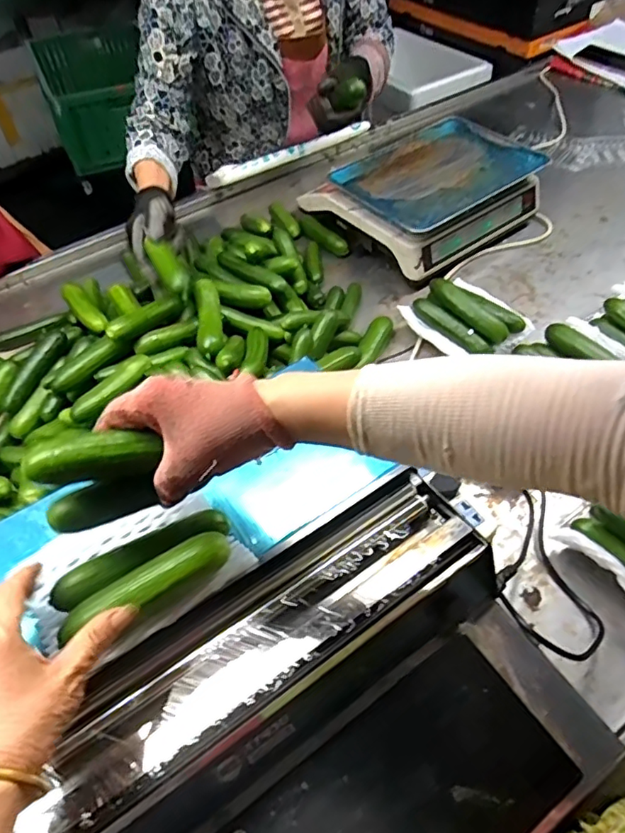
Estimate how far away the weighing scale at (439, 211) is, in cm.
103.3
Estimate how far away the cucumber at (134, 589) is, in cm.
40.9
